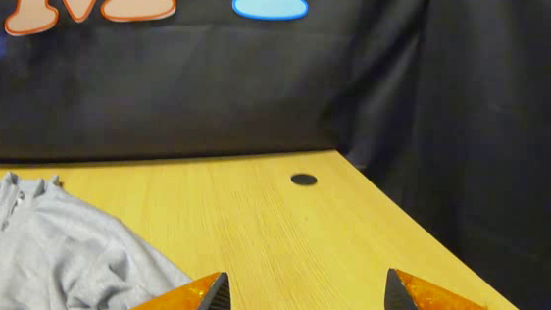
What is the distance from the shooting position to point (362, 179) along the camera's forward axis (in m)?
0.65

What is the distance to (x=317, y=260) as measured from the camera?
1.358 feet

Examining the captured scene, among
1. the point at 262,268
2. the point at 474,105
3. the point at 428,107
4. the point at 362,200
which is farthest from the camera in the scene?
the point at 428,107

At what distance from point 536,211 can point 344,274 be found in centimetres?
52.3

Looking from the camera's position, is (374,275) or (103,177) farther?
(103,177)

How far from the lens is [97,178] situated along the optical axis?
1.920ft

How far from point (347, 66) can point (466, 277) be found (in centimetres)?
58.1

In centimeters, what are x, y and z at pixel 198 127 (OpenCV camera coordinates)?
(-17.0, -6.8, 67.7)

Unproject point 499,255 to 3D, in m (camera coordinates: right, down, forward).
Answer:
(0.558, 0.301, 0.615)

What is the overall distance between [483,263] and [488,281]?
6.3 cm

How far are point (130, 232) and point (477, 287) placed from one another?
48.4 centimetres

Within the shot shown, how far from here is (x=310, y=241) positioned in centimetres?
45.3

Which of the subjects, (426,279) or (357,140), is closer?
(426,279)

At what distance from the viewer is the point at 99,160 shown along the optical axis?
0.66 metres

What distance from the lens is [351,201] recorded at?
56.3 centimetres

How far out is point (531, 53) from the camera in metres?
0.49

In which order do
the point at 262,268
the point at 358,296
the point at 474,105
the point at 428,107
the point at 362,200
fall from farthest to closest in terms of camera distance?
1. the point at 428,107
2. the point at 474,105
3. the point at 362,200
4. the point at 262,268
5. the point at 358,296

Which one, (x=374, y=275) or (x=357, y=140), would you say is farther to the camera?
(x=357, y=140)

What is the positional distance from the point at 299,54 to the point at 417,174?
508mm

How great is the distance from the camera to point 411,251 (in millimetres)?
423

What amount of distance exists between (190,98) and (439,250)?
1.884 ft

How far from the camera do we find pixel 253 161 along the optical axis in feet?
2.33

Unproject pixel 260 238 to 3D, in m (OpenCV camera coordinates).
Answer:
(-0.024, 0.142, 0.456)
